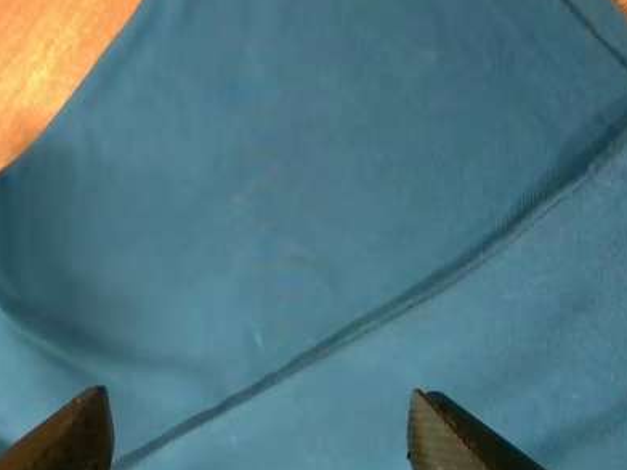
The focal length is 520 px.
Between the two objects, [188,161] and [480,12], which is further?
[188,161]

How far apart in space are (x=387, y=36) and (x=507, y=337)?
0.158 meters

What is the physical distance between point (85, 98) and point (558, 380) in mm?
348

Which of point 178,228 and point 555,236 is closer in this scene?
point 555,236

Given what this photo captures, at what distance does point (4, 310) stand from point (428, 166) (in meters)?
0.386

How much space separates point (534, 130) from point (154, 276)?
9.75 inches

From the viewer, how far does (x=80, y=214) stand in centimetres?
38.1

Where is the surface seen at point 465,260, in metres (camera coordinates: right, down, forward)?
(0.072, 0.012, 0.256)

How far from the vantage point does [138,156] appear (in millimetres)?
350

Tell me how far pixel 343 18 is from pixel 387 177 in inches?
3.45

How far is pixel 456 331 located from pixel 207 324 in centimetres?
15.5

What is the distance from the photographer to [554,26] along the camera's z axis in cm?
23.1

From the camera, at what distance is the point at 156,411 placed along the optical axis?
0.359 metres

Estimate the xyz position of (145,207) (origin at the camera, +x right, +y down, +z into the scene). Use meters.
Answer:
(-0.117, -0.019, 0.350)

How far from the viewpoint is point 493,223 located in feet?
0.818

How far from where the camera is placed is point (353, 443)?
0.291 metres

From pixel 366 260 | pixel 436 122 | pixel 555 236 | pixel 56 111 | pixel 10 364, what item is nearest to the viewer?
pixel 555 236

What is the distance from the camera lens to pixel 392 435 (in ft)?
0.919

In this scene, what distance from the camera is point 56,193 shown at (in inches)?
15.45

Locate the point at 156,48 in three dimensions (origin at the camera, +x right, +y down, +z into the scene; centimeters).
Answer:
(-10.5, -12.4, 33.6)

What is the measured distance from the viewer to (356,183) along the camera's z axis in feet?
0.913

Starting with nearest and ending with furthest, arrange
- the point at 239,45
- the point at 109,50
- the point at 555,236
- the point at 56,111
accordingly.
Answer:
the point at 555,236
the point at 239,45
the point at 109,50
the point at 56,111

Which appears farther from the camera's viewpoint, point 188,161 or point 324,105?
point 188,161
